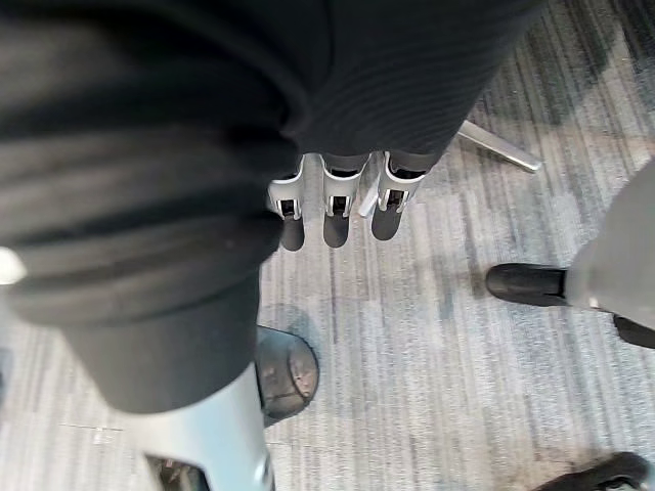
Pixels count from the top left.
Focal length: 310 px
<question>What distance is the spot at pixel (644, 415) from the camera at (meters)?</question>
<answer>I'd estimate 0.423 meters.</answer>
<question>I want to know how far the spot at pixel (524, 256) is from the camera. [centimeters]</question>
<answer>It's roughly 52.8 centimeters from the lens.</answer>
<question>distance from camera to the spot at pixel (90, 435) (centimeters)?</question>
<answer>94.7 centimeters, roughly.</answer>
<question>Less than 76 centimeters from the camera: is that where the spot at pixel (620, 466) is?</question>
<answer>yes</answer>
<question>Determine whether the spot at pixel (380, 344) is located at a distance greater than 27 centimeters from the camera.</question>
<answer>yes</answer>
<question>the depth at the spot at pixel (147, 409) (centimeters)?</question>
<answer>Roughly 5.7 centimeters from the viewpoint.</answer>
